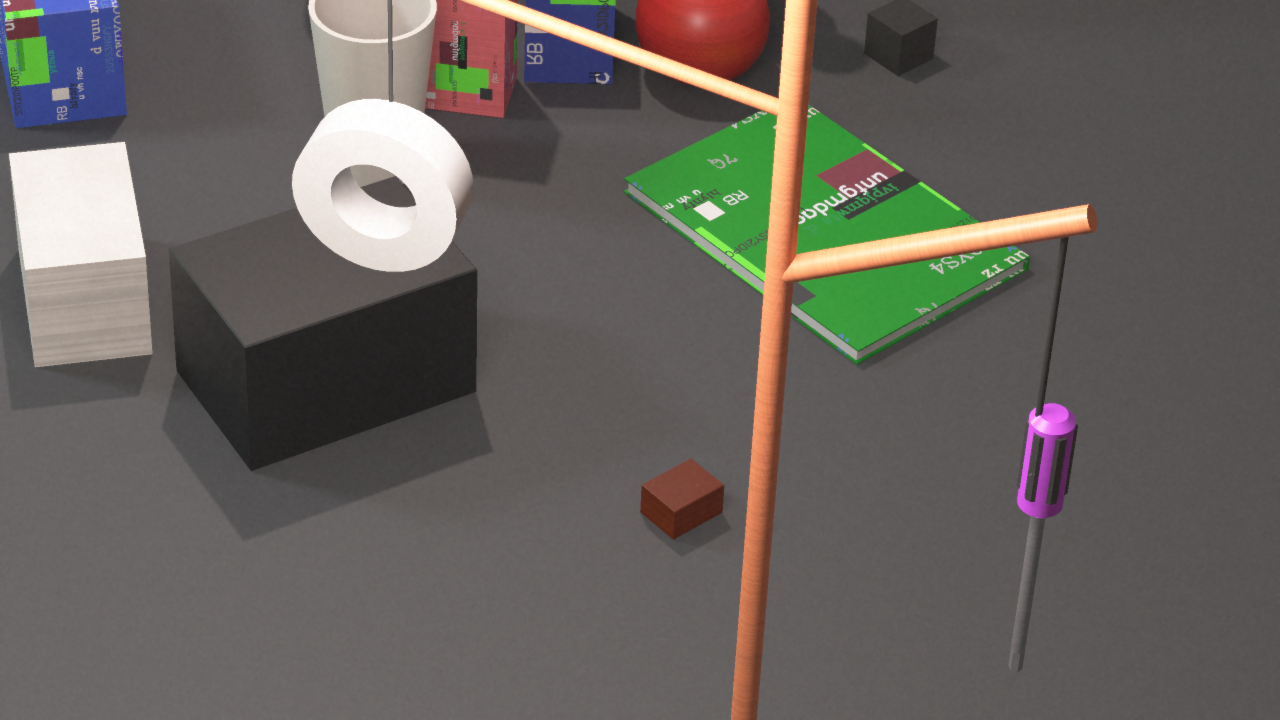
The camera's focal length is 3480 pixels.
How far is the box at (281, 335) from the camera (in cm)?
179.5
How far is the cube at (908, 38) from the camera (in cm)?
194.5
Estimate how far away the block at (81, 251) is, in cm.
183.8
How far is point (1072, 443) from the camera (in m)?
1.22
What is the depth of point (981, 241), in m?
1.17
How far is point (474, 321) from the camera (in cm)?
169.9
